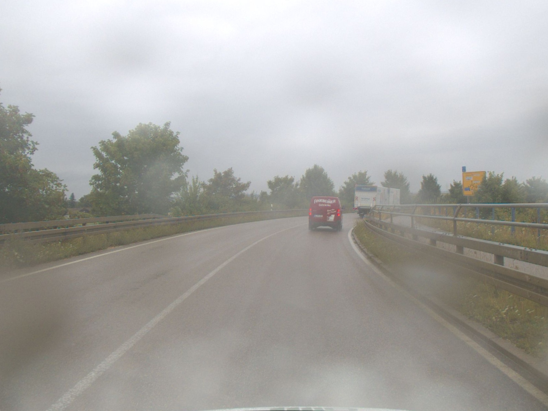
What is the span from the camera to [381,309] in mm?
8100

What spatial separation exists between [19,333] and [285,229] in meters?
25.5

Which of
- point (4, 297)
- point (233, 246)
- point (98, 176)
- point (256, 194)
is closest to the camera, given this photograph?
point (4, 297)

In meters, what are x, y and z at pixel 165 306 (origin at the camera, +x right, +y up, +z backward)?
(-1.58, -1.40, -8.12)

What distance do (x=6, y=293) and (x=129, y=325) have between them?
3490mm

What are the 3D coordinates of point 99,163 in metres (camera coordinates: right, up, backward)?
(-10.45, 2.39, -33.36)

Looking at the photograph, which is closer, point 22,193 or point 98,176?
point 22,193

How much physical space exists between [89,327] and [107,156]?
1059 inches

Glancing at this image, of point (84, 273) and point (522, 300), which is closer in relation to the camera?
point (522, 300)

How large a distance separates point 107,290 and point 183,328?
10.7ft

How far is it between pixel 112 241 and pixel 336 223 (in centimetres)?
1528

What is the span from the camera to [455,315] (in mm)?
7549

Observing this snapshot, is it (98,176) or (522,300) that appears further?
(98,176)

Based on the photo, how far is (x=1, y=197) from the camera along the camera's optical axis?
1784cm

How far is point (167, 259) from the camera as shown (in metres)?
14.6

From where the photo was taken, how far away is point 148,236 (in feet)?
69.7

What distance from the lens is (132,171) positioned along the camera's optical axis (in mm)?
31902

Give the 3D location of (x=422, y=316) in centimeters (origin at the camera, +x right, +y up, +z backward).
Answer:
(206, -147, -764)

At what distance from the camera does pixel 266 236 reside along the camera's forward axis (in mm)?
25303

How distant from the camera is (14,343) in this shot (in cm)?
610

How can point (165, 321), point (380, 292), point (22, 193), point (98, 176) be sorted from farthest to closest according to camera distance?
point (98, 176), point (22, 193), point (380, 292), point (165, 321)

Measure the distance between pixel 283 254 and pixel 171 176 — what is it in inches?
715

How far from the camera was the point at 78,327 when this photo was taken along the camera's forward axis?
6.76 meters
